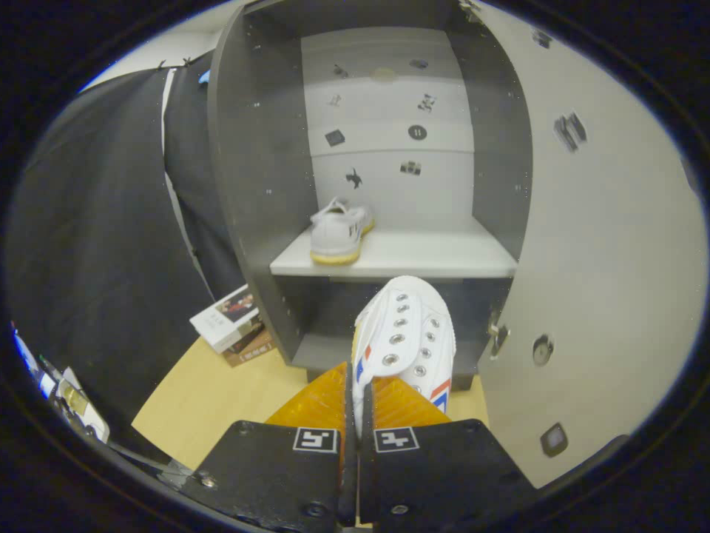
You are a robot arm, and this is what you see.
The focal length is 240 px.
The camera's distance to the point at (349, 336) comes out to 454 mm.
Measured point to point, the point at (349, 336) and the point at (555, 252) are 394 mm apart.
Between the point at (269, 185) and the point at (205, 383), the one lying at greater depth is the point at (205, 383).
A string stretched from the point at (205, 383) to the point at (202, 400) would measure 61 mm.
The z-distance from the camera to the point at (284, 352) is 384 mm.
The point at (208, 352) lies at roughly 548 mm from the camera.
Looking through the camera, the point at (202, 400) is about 392 mm away.
